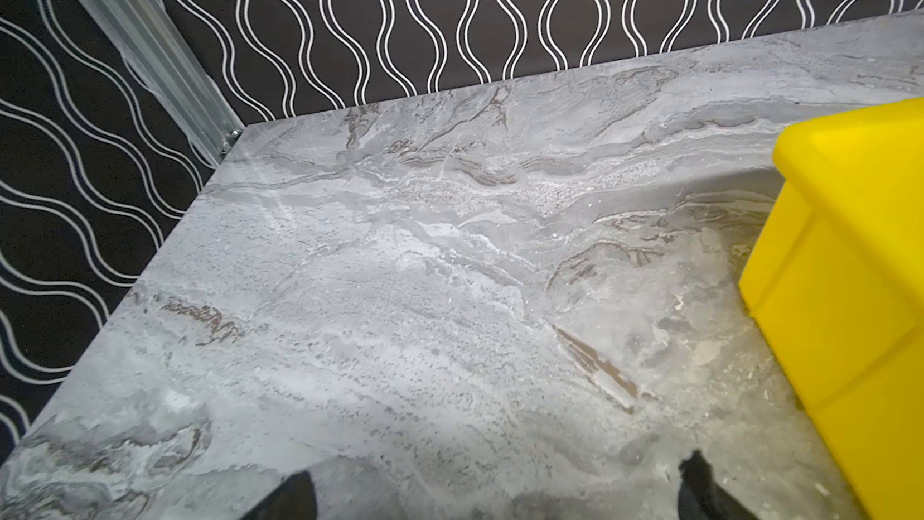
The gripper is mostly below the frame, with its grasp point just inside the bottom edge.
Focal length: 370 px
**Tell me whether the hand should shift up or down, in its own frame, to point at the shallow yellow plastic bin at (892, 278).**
Up

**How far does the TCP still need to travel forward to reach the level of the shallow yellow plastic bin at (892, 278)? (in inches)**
1.0 in

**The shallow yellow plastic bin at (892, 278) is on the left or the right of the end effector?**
Right

